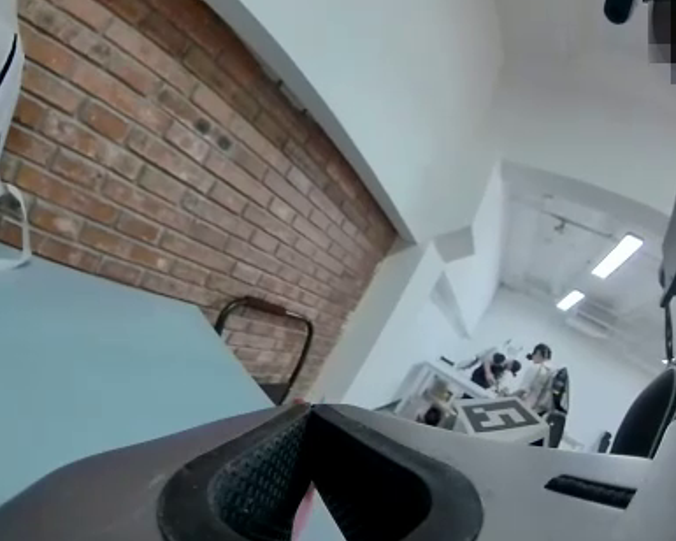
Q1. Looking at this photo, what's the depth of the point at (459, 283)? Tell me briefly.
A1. The depth is 8.1 ft.

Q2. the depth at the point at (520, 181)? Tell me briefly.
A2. Approximately 5.0 ft.

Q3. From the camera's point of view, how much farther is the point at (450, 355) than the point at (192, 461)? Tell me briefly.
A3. It's 16.6 ft deeper.

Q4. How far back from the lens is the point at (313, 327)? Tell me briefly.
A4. 3.8 ft, roughly.

